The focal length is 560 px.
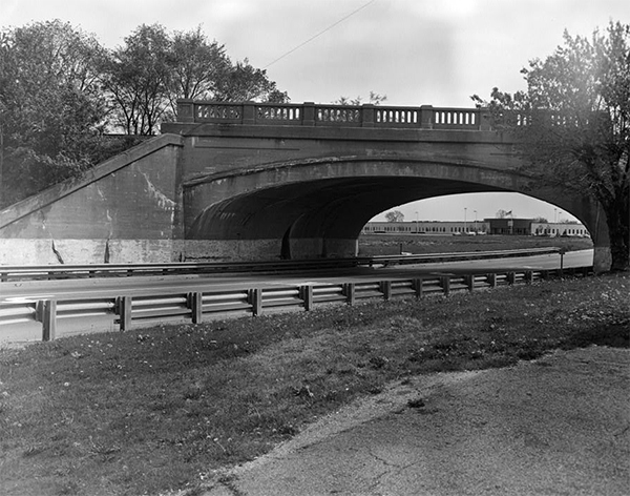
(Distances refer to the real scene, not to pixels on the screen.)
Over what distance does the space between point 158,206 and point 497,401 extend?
77.2ft

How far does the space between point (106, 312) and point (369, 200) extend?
31.1m

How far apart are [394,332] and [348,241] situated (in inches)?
1381

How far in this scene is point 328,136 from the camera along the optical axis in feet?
90.8

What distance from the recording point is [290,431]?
205 inches

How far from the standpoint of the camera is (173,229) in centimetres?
2722

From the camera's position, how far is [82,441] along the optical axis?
5230mm

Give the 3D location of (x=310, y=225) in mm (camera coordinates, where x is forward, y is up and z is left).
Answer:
(37812, 1517, 317)

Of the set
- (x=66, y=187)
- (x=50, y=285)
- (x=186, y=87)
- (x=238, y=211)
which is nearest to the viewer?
(x=50, y=285)

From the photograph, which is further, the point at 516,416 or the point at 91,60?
the point at 91,60

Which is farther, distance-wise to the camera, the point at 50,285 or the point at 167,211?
the point at 167,211

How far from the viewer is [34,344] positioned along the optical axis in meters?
9.03

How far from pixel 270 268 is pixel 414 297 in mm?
14399

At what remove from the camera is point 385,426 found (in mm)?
5043

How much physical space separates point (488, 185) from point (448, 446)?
2514cm

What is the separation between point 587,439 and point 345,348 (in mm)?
4026

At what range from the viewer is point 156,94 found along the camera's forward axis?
123 ft

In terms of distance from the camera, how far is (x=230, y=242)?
30188mm

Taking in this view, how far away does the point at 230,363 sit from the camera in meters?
7.63

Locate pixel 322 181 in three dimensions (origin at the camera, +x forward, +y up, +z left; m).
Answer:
(28.42, 3.37, -0.40)

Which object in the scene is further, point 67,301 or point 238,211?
point 238,211

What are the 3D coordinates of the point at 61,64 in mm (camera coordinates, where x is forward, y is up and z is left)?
(29766, 9690, 13411)

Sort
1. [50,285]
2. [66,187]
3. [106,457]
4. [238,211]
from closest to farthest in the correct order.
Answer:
1. [106,457]
2. [50,285]
3. [66,187]
4. [238,211]
